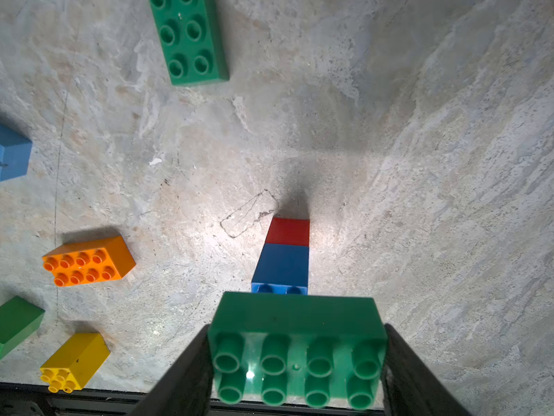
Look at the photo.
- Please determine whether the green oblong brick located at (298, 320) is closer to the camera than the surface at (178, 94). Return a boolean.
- true
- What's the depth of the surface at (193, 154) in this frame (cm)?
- 18.8 centimeters
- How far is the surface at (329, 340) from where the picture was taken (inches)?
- 3.1 inches
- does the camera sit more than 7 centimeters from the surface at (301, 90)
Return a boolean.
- true
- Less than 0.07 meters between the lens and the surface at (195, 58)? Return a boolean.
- false
